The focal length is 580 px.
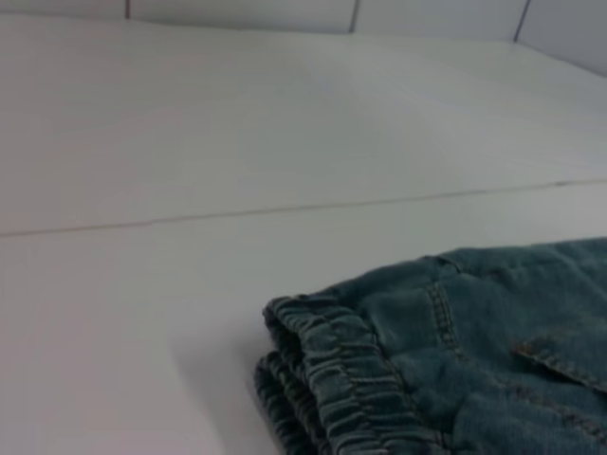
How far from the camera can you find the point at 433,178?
54.8 centimetres

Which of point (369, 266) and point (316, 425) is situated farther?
point (369, 266)

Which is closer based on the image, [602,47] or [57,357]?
[57,357]

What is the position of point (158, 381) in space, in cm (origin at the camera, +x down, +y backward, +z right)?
(7.3, -28.3, -6.7)

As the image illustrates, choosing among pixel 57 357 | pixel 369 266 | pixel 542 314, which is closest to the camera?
pixel 57 357

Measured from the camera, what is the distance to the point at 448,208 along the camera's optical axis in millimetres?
497

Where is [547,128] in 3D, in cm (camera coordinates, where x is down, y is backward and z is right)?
(-13.1, -74.0, 31.8)

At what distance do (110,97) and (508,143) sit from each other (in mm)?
443

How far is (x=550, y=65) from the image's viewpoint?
42.21 inches

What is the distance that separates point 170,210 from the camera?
42.5 cm

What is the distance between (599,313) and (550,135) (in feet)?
1.358

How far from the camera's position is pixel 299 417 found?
10.32 inches

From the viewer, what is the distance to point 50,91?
0.595m

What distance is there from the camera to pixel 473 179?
0.560m

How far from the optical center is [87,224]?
1.293 ft

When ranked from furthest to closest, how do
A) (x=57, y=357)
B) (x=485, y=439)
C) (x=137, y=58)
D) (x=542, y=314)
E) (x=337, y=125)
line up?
(x=137, y=58), (x=337, y=125), (x=542, y=314), (x=57, y=357), (x=485, y=439)

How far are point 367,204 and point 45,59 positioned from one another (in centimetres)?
44.1

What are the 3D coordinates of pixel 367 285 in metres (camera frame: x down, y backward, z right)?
(0.030, -0.313, 0.038)

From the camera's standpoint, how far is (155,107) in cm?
60.0

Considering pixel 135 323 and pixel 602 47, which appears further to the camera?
pixel 602 47

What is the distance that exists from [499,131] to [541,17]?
23.54 inches

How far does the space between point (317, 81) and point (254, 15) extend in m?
0.253

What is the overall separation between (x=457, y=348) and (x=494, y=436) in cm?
6.1
